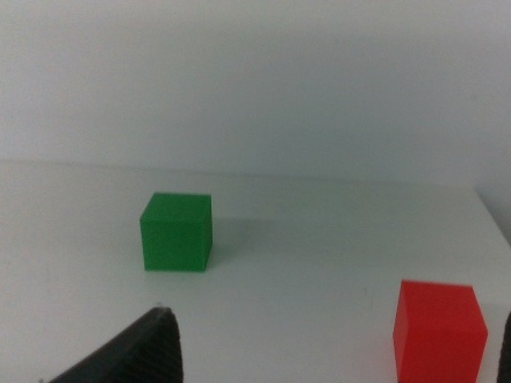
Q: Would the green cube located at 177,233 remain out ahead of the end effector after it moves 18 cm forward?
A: yes
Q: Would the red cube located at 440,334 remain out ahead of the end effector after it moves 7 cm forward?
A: yes
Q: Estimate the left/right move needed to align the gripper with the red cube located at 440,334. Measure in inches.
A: Probably 2.9 in to the right.
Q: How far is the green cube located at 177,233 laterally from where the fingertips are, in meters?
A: Best guess: 0.122 m to the left.
